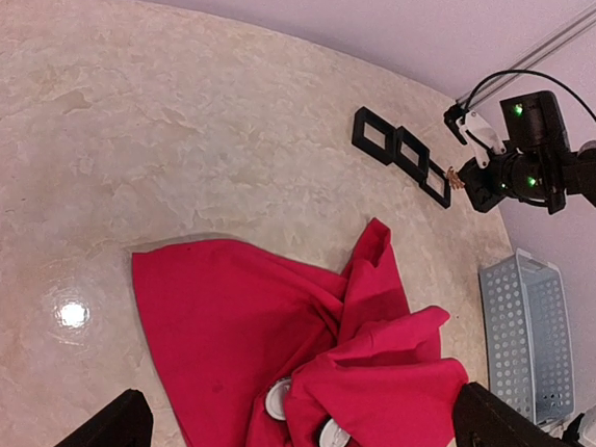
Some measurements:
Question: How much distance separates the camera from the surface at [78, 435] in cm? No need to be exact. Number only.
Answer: 7

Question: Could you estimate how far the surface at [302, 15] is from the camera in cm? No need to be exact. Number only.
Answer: 52

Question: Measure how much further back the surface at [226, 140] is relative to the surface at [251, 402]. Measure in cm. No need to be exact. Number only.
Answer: 10

